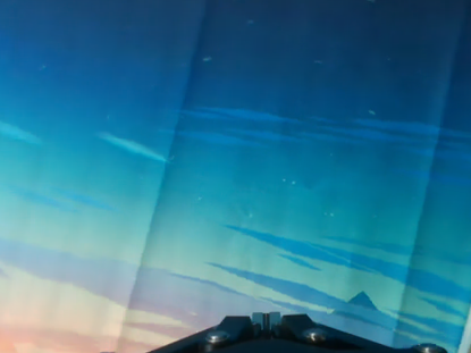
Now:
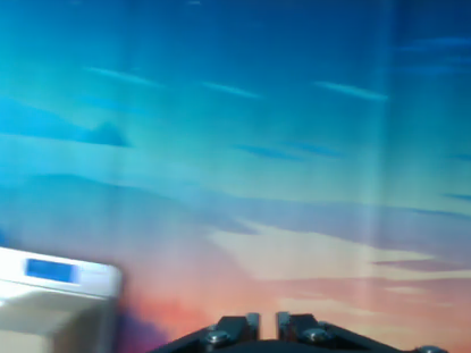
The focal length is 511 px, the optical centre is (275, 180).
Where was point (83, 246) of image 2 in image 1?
out of view
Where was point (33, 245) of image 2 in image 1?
out of view
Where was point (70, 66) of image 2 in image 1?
out of view
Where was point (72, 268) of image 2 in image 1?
out of view
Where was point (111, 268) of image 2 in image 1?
out of view
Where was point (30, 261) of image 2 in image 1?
out of view
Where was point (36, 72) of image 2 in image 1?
out of view
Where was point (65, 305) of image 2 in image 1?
out of view
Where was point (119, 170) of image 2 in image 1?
out of view
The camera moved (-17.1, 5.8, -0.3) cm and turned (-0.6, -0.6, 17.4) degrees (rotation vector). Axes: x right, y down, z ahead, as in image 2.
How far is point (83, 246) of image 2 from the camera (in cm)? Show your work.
Match in image 1: out of view, so can't triangulate
Depth by eye ≈ 42.2 cm
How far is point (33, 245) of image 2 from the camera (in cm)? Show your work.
Match in image 1: out of view, so can't triangulate
Depth by eye ≈ 42.0 cm
